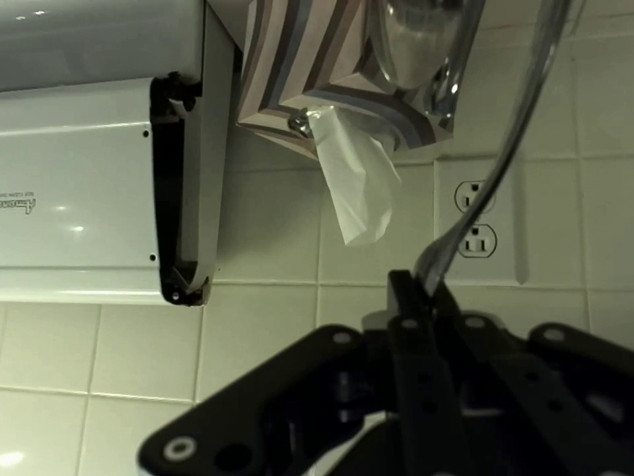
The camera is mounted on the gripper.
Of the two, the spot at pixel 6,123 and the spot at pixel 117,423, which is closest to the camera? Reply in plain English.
I'd say the spot at pixel 6,123.

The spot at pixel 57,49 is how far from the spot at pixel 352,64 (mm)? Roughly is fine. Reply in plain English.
377 mm or so.

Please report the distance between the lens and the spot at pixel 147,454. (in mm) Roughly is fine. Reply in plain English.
Its depth is about 82 mm.

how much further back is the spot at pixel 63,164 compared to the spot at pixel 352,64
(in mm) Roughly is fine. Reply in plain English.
Depth difference is 103 mm.

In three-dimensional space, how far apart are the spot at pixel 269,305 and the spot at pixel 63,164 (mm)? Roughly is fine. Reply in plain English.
~206 mm

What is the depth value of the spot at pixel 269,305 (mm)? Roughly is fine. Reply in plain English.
I'd estimate 454 mm.

